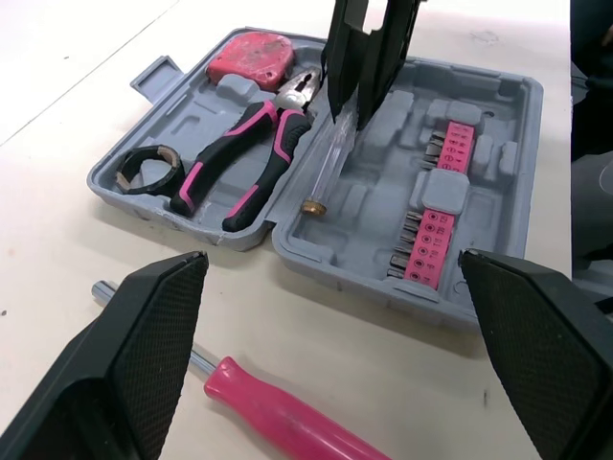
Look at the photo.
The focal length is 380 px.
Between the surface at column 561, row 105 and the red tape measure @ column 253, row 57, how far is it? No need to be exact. My estimate is 0.23 meters.
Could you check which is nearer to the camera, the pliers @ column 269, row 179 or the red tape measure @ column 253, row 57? Should be the pliers.
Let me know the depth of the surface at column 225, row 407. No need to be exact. Close to 0.17 meters.
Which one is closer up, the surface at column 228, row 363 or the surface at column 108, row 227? the surface at column 228, row 363
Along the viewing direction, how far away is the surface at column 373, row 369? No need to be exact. Approximately 0.17 meters.
